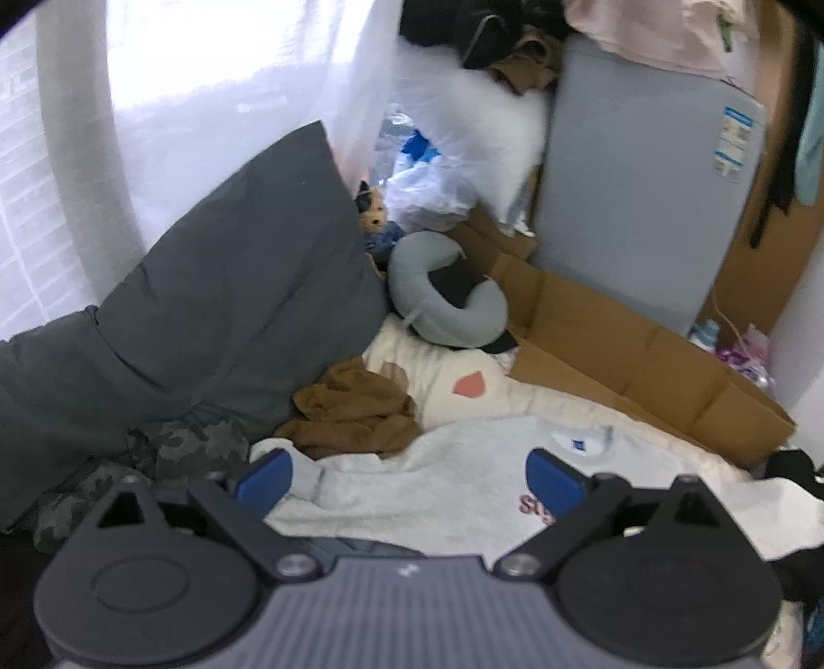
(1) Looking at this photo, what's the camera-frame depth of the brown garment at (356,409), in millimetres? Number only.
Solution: 646
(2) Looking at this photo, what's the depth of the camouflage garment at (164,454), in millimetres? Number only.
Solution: 399
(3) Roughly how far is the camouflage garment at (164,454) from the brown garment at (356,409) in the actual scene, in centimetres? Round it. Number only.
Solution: 33
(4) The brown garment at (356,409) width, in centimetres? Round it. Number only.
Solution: 19
